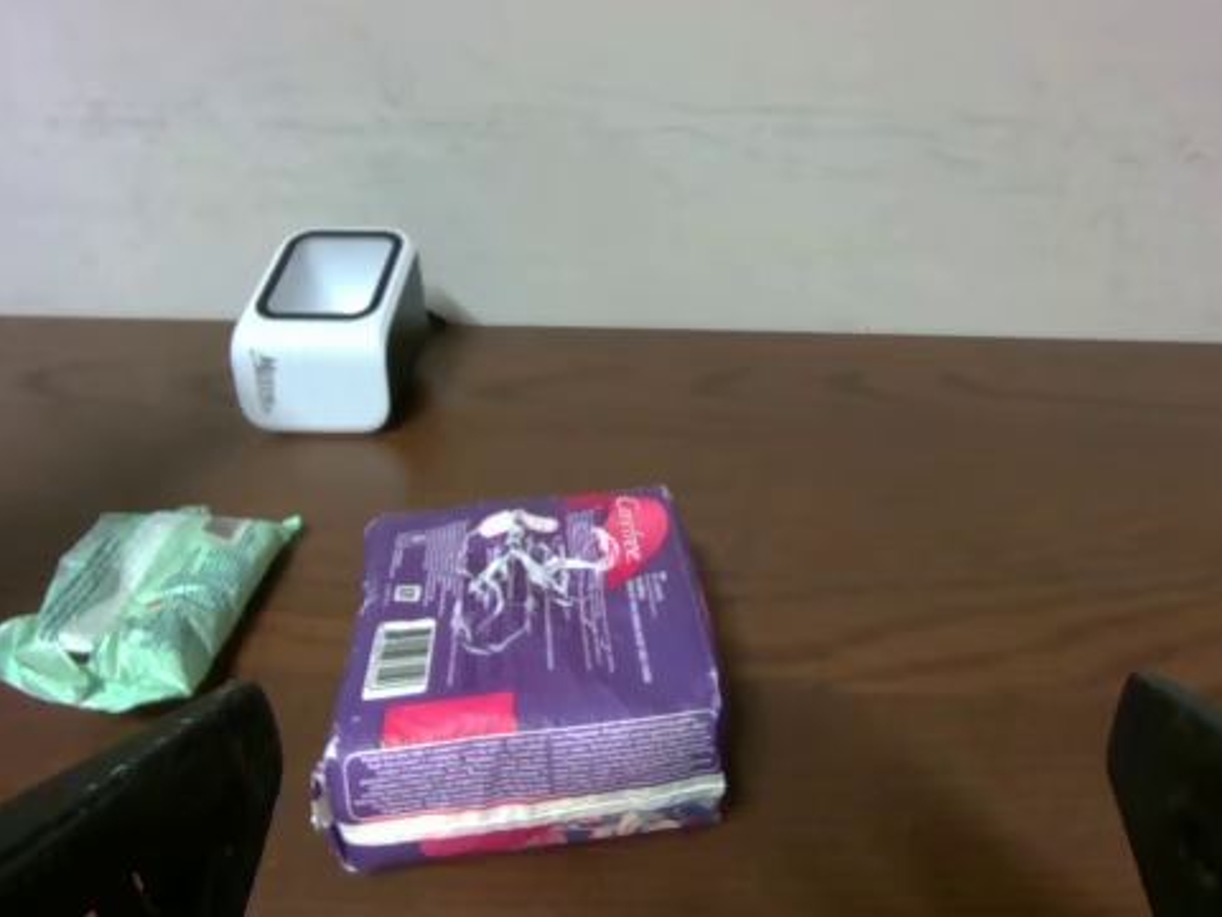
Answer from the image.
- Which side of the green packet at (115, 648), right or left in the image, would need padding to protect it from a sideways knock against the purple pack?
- Right
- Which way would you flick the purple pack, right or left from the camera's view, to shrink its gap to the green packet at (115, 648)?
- Left
